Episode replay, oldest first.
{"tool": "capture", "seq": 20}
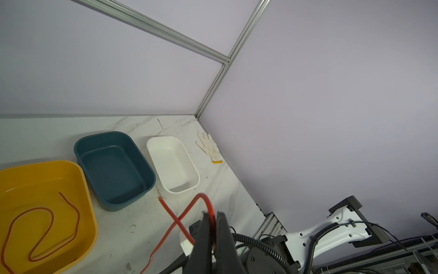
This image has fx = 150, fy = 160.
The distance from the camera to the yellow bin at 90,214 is 37.2 cm.
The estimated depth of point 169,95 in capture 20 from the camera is 82.1 cm.
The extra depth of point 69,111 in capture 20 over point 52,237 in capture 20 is 22.6 cm.
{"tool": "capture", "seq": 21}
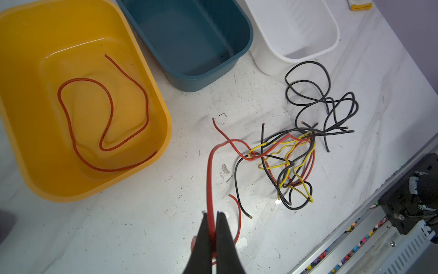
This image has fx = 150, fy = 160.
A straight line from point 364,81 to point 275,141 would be 28.4 cm long.
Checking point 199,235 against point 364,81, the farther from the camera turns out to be point 364,81.
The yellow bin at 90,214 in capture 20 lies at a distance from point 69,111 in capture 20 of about 41.7 cm.
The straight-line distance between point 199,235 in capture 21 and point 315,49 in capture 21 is 39.9 cm.
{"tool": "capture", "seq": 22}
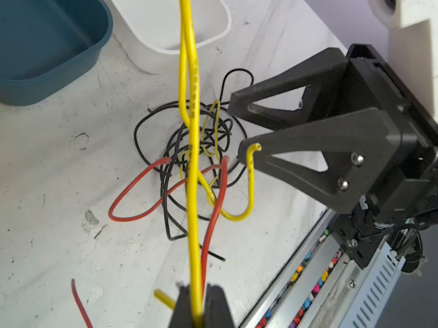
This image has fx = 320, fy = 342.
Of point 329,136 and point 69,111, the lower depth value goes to point 329,136.
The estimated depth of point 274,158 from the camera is 19.8 cm.
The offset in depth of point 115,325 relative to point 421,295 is -18.4 cm.
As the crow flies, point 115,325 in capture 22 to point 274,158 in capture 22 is 24.0 cm.
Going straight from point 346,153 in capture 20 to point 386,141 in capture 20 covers 11.8 cm.
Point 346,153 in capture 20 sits 61.1 cm from the camera.
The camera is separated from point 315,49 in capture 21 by 32.7 cm.
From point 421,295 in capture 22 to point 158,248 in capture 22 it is 39.8 cm.
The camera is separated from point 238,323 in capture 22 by 38.3 cm.
